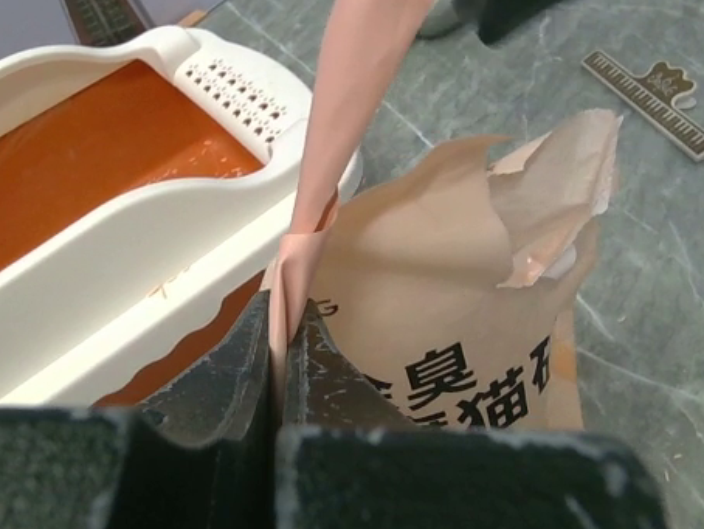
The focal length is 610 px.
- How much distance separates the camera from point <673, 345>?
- roughly 38.8 centimetres
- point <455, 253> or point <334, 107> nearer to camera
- point <334, 107>
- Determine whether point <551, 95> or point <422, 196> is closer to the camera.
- point <422, 196>
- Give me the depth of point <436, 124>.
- roughly 54.8 centimetres
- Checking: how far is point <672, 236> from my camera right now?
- roughly 43.4 centimetres
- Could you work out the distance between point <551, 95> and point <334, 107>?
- roughly 48.3 centimetres
